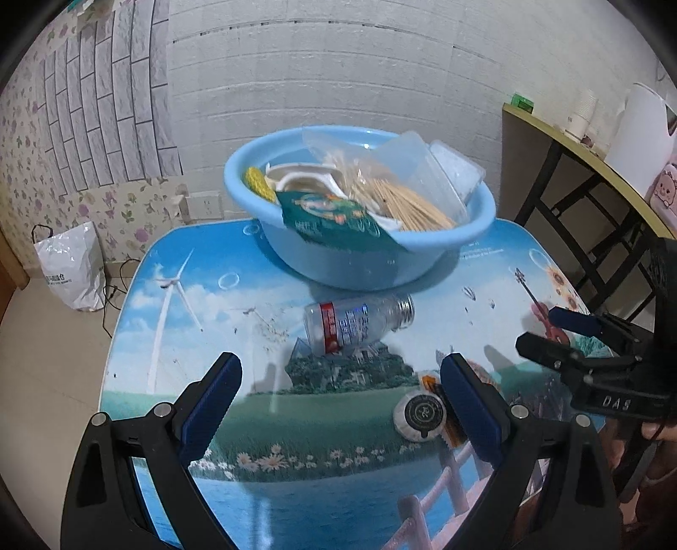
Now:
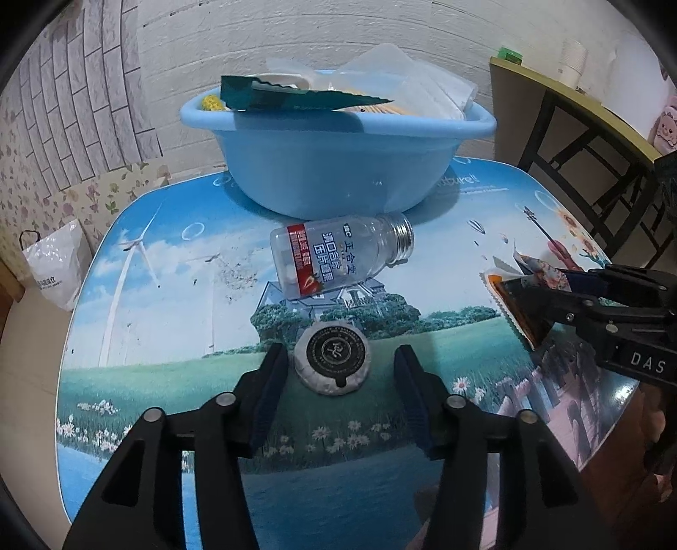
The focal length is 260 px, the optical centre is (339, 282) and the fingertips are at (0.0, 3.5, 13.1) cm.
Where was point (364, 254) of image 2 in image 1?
[375, 325]
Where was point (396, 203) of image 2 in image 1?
[404, 279]
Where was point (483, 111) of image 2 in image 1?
[487, 194]
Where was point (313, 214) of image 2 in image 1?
[335, 283]
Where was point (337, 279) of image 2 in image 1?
[354, 343]
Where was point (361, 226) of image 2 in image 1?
[375, 306]
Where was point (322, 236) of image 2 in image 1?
[346, 314]
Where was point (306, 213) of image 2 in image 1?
[330, 282]
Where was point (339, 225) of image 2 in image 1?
[358, 305]
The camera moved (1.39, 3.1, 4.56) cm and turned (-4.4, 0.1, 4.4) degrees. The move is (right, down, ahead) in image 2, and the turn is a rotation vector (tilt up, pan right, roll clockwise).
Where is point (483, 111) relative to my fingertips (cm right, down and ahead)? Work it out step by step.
Same point in image 1: (487, 194)
Lens distortion: too large to triangulate
Depth by eye ≈ 14.8 cm
Right of the camera ≈ 11.3 cm
Down from the camera ≈ -13.4 cm
From the fingertips = (right, down, depth) - fingertips = (11.3, -13.4, 14.8) - (0.0, 3.5, 13.1) = (11.3, -16.9, 1.7) cm
If I closed now, would that point be between the fingertips? no
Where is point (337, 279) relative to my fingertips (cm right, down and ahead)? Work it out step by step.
Same point in image 1: (354, 343)
Lens distortion: small
With the camera's turn undone = (354, 343) rotated by (4.4, -0.1, -4.4) degrees = (357, 321)
Parallax in y = 321 - 279 = 42 px
Pixels from centre = 321 - 282 = 39 px
Depth = (focal length × move down - pixels from centre × move ahead) / parallax = (260 × 3.1 - 39 × 4.56) / 42 = (806 - 177.84) / 42 = 628.16 / 42 = 15.0 cm
Right of the camera = (x - centre x) × depth / focal length = (337 - 339) × 15.0 / 260 = -0.1 cm
Down from the camera = (y - centre y) × depth / focal length = (279 - 282) × 15.0 / 260 = -0.2 cm
From the fingertips = (right, down, depth) - fingertips = (-0.1, -0.2, 15.0) - (0.0, 3.5, 13.1) = (-0.1, -3.7, 1.9) cm
If I closed now, would that point be between the fingertips? no
